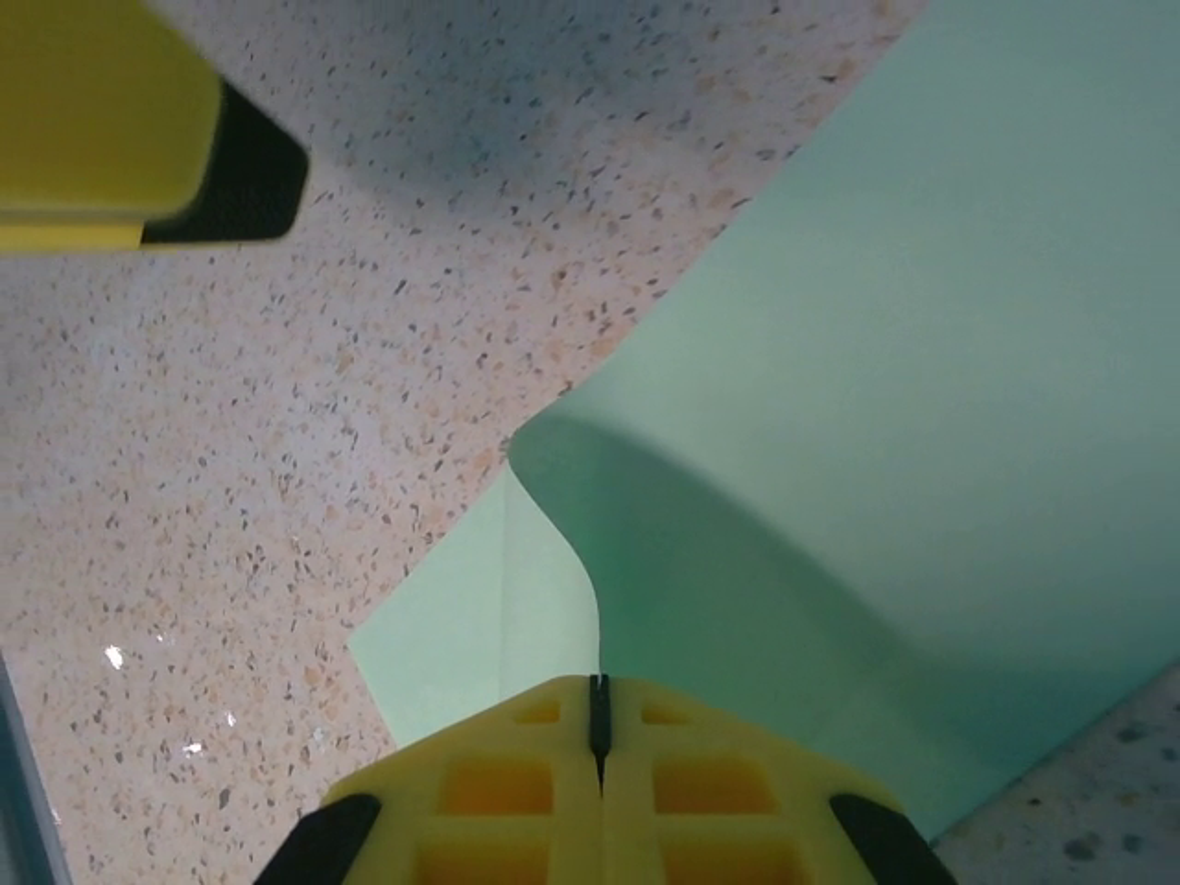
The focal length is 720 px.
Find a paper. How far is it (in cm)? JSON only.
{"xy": [858, 498], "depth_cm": 11.5}
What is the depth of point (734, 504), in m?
0.125
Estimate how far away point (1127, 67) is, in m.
0.107
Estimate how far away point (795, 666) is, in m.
0.115
